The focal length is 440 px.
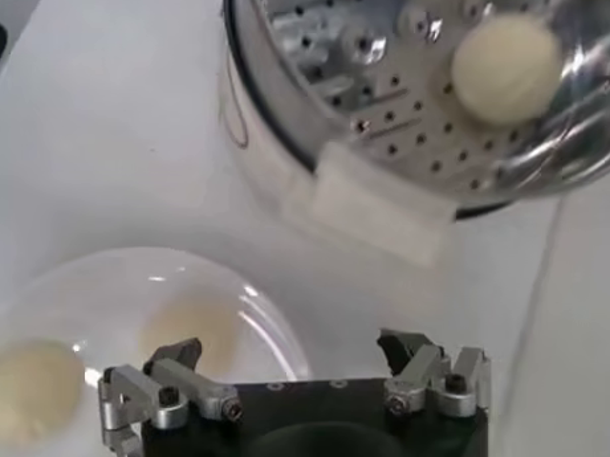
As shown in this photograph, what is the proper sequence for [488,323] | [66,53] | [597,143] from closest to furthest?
[597,143] → [66,53] → [488,323]

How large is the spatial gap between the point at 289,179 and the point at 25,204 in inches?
9.88

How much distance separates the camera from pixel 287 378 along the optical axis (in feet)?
1.326

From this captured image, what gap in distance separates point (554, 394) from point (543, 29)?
0.373 meters

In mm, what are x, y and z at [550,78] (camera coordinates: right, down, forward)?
(160, -98, 303)

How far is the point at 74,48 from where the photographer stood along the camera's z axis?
41.1 cm

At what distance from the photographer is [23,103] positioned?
1.282 feet

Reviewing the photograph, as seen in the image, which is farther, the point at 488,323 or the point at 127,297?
the point at 488,323

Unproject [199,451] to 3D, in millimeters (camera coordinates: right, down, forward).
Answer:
(-32, 68, 130)

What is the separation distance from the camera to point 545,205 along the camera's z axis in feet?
1.708

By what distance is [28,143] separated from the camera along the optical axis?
387mm

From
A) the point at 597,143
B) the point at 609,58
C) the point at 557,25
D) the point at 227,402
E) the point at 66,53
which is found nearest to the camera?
the point at 227,402

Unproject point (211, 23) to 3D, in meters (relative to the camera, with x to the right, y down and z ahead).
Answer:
(-0.097, -0.210, 0.448)

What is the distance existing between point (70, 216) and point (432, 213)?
316 millimetres

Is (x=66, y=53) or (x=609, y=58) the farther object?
(x=66, y=53)

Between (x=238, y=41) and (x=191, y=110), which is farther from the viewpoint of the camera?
(x=191, y=110)

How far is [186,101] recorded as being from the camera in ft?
1.414

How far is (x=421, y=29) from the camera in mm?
335

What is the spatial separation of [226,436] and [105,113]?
1.199 feet

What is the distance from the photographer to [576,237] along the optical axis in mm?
520

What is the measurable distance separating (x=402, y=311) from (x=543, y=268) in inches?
6.85

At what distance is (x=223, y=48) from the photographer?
44.8 cm

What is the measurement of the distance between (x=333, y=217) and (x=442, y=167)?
0.391 feet
